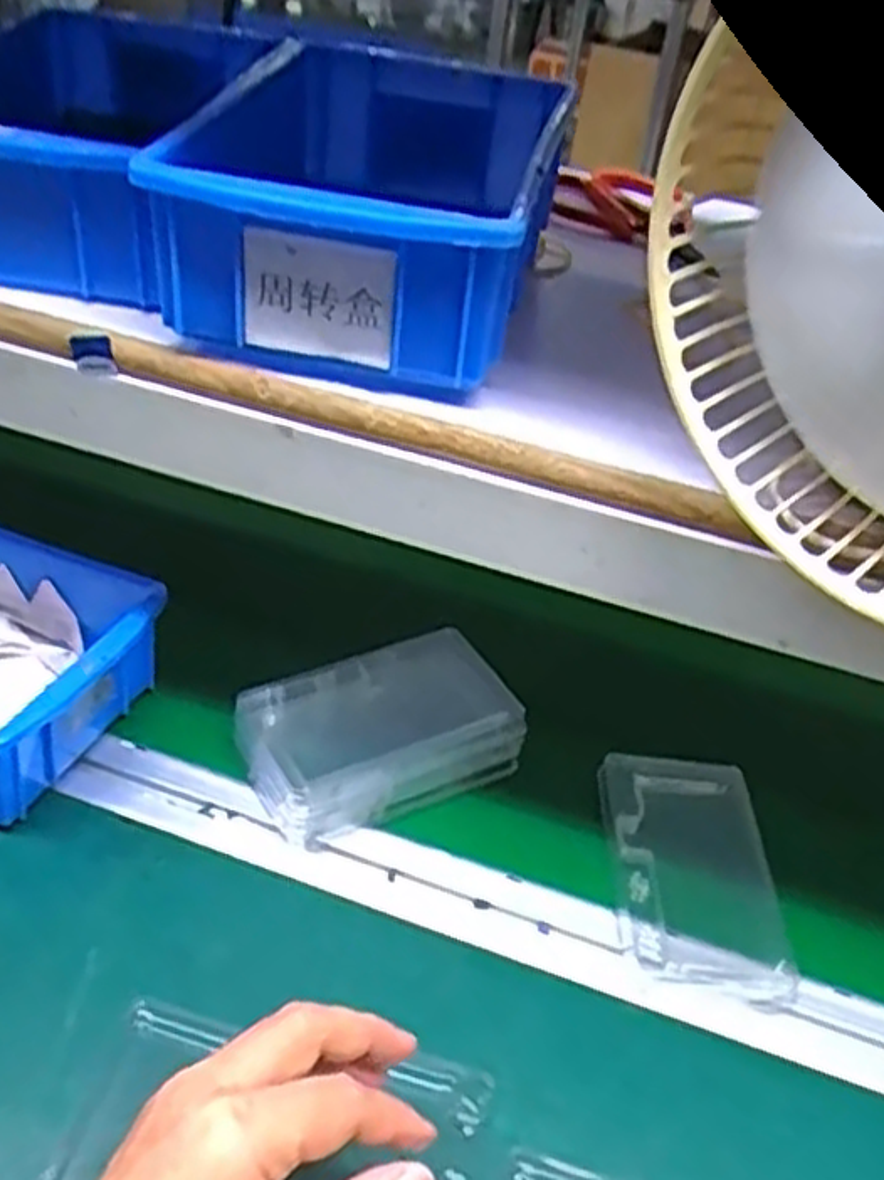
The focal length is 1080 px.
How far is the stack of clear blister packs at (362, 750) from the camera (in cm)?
54.8
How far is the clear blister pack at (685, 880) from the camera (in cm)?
51.6
